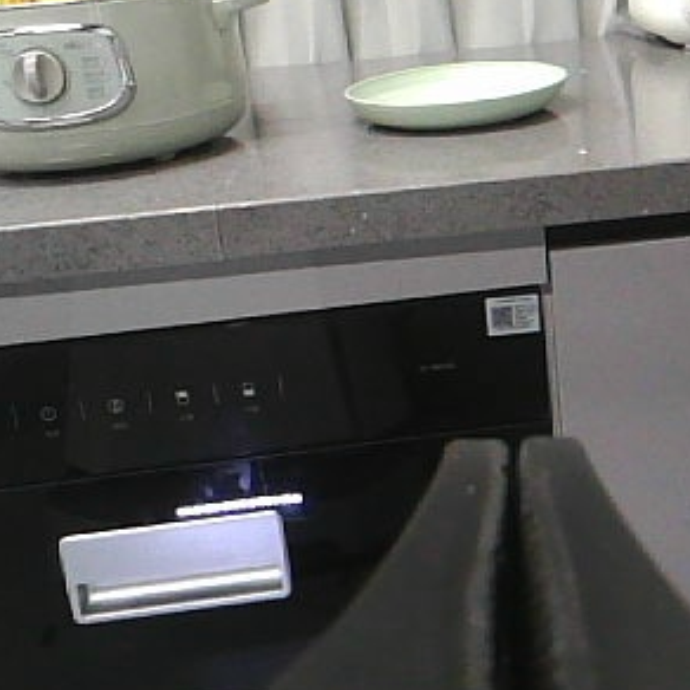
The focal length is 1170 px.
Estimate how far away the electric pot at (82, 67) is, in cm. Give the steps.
True size: about 12.6 cm
Endpoints: (76, 1), (92, 166)
Size in pixels = sqrt((92 - 76)^2 + (166 - 1)^2) = 166 px
Distance from the camera = focal length * true size / size in pixels = 1170 * 12.6 / 166 = 88.8 cm
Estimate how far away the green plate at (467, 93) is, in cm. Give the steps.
True size: about 17.6 cm
Endpoints: (354, 105), (561, 84)
Size in pixels = sqrt((561 - 354)^2 + (105 - 84)^2) = 208 px
Distance from the camera = focal length * true size / size in pixels = 1170 * 17.6 / 208 = 99.0 cm
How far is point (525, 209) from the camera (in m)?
0.817
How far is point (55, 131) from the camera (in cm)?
89.2
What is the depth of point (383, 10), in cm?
139.6
